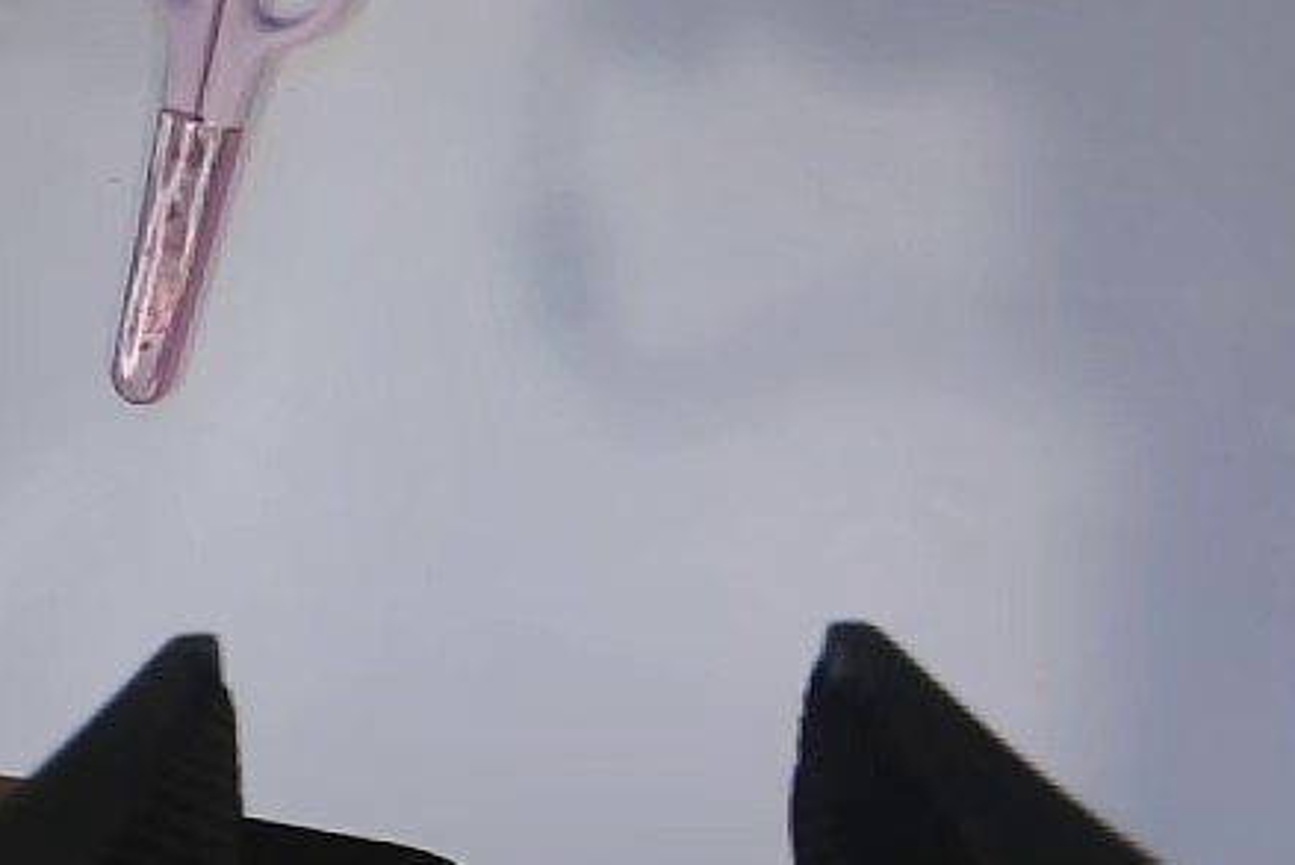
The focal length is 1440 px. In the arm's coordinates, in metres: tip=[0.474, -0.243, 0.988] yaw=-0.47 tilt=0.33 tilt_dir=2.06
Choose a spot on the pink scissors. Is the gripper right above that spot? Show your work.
Pink scissors: at (225, 36)
Spot straight below the gripper: (739, 277)
Gap right in the image: about -0.113 m
Gap up in the image: about 0.048 m
Image right, in the arm's axes = (cos(yaw), sin(yaw)) = (cos(-0.47), sin(-0.47)) = (0.892, -0.453)
Image up, in the arm's axes = (-sin(yaw), cos(yaw)) = (0.453, 0.892)
Move = gap right * image right + gap up * image up = -0.113 * (0.892, -0.453) + 0.048 * (0.453, 0.892) = (-0.079, 0.094) m
New position = tip + move = (0.474, -0.243) + (-0.079, 0.094) = (0.395, -0.149) m
Distance to move = sqrt((-0.079)^2 + 0.094^2) = 0.123 m
Lined up (within 0.02 m)? 0.123 >= 0.02, so no
